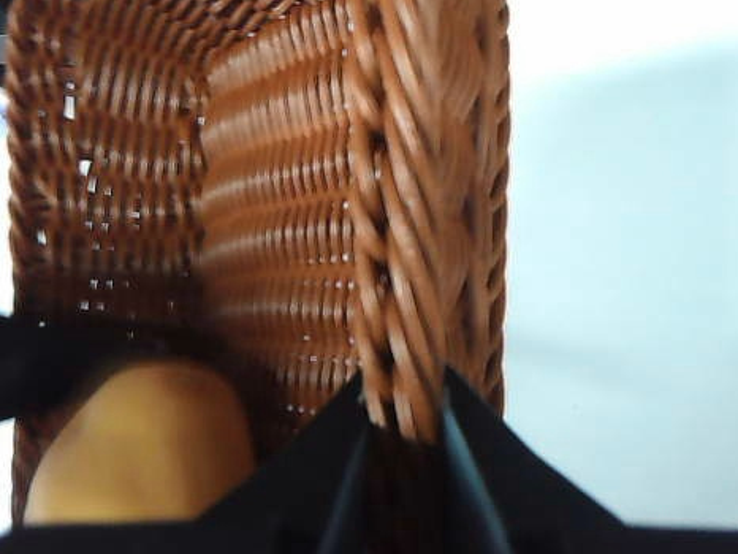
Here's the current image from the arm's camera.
the point at [670, 420] depth (from camera):
29cm
the point at [499, 146] distance from viewpoint:
15cm
the point at [501, 296] observed depth:
15cm
the point at [89, 464] depth (from camera):
20cm
the point at [181, 255] distance from lens:
27cm
